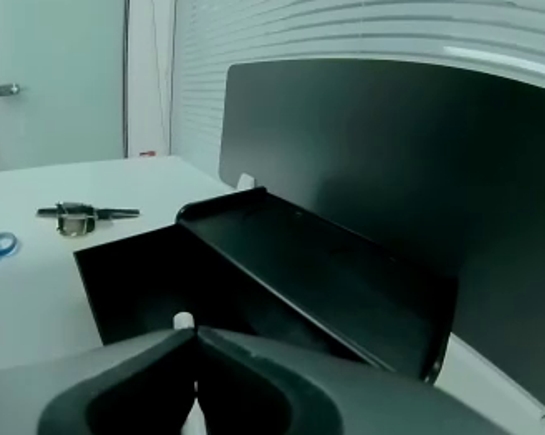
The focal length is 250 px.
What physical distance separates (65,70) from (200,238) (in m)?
1.710

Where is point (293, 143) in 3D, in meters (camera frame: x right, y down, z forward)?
(0.033, -0.107, 0.366)

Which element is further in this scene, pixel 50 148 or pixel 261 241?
pixel 50 148

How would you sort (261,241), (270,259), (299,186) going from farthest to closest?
(299,186) > (261,241) > (270,259)

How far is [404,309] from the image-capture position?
18.5cm

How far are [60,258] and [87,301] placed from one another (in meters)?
0.089

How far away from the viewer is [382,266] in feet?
0.766

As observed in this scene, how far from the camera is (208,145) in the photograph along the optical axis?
599 mm

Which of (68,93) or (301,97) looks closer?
(301,97)

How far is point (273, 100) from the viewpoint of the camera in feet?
1.230

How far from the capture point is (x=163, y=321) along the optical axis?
20.6cm

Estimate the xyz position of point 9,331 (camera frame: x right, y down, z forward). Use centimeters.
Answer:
(-21.7, 10.6, 12.9)

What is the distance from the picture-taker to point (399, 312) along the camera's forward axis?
18.1 centimetres

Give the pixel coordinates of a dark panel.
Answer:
(464, 171)

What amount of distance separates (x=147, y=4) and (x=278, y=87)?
1830 mm

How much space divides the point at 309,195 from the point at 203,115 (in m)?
0.399

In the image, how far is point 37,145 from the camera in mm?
1123

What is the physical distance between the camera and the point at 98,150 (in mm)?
1380
